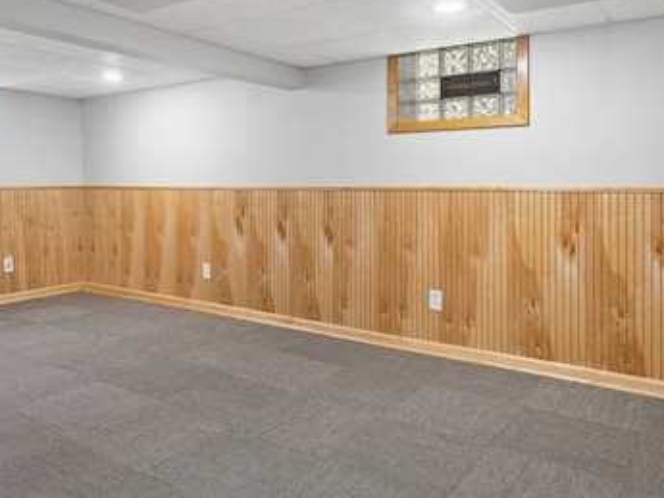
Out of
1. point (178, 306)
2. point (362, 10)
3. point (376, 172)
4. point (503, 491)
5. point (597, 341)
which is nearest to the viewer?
point (503, 491)

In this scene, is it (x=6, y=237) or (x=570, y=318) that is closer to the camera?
(x=570, y=318)

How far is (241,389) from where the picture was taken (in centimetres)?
354

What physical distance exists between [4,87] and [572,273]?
561 cm

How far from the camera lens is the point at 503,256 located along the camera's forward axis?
409 centimetres

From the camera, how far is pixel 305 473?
2.58 m

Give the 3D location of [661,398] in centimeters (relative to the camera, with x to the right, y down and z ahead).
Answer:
(189, 84, 361)

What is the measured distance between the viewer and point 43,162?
6294 millimetres

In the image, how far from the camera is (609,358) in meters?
3.81

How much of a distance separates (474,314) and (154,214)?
3.42m

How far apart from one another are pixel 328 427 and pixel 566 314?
1815 mm

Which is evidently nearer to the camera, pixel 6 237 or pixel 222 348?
pixel 222 348

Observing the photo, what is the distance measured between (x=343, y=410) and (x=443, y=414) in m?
0.53

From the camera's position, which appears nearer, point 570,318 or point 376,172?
point 570,318

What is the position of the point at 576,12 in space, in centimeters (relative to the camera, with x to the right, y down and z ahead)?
(141, -138, 332)

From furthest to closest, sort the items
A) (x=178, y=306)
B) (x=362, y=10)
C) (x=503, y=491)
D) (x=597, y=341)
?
(x=178, y=306)
(x=597, y=341)
(x=362, y=10)
(x=503, y=491)

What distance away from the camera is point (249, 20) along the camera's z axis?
133 inches

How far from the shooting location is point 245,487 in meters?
2.45

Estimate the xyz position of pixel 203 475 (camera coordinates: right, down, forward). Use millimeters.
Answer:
(-552, 946, 2533)

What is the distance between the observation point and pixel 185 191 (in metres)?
5.68

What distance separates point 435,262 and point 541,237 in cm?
77

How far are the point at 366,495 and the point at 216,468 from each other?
658mm

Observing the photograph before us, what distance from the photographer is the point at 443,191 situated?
428 cm
